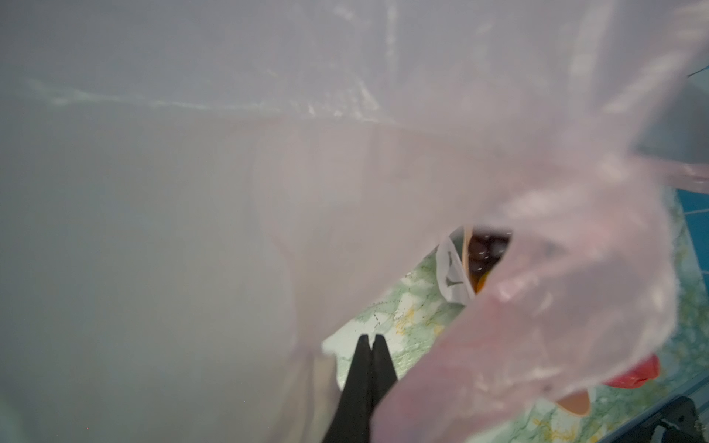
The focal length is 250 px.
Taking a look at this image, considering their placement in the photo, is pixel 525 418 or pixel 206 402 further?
pixel 525 418

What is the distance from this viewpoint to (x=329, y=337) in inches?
9.45

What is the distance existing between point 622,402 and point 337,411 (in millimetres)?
522

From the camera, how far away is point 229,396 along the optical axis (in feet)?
0.69

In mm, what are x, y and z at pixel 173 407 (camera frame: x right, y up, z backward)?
(-154, -148, -195)

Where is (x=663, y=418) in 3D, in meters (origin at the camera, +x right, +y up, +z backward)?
(0.431, -0.294, -0.364)

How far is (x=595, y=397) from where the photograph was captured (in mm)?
341

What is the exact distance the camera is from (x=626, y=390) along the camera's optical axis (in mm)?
362

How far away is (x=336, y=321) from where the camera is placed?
0.24 metres

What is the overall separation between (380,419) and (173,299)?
0.22 meters

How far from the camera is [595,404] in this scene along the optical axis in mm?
339

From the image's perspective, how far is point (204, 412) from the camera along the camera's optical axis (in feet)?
0.66

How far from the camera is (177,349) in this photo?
0.663ft

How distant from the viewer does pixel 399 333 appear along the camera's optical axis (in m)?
0.26

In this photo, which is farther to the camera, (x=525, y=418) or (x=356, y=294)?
(x=525, y=418)

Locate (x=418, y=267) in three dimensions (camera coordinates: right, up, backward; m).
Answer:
(0.056, -0.064, -0.280)

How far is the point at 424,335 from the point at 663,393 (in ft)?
1.45

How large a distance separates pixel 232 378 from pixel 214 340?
3.4cm

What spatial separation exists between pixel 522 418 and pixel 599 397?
14.3 cm
